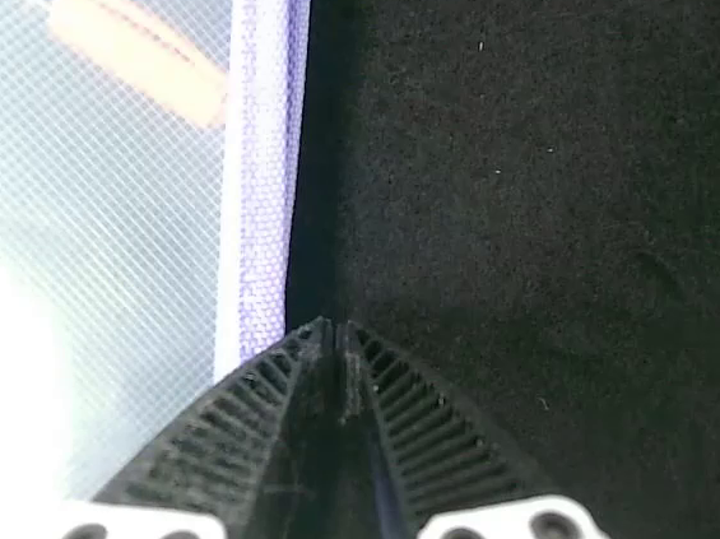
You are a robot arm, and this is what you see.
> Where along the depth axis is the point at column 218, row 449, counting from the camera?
0.098 m
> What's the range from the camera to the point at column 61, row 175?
0.144 m
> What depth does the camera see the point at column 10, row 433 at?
0.141 m
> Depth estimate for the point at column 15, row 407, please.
0.141 m
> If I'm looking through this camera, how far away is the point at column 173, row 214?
0.147 m
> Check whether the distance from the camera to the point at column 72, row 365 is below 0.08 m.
no
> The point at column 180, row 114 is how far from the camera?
0.148 m
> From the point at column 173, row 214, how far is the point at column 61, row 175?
0.028 m
